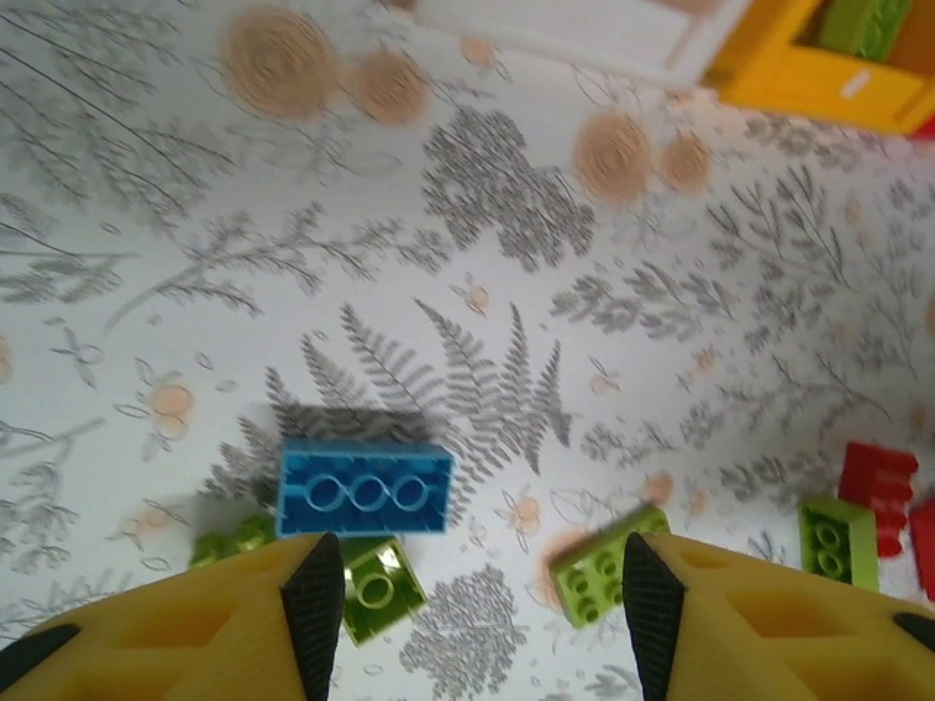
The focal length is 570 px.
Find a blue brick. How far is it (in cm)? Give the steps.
Position in the image: (365, 489)
Edge pixels: (279, 487), (447, 494)
Apparent size = sqrt((447 - 279)**2 + (494 - 487)**2) = 168 px
Physical size ~ 6.3 cm
Distance = focal length * physical size / apparent size = 570 * 6.3 / 168 = 21.4 cm
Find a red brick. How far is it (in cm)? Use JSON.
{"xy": [877, 478], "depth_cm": 31.5}
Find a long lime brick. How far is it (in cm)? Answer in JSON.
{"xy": [607, 562], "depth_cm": 26.4}
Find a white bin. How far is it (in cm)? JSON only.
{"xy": [585, 29], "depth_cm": 21.2}
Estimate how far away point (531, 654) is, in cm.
26.9
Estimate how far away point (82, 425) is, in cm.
19.7
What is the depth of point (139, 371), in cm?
20.1
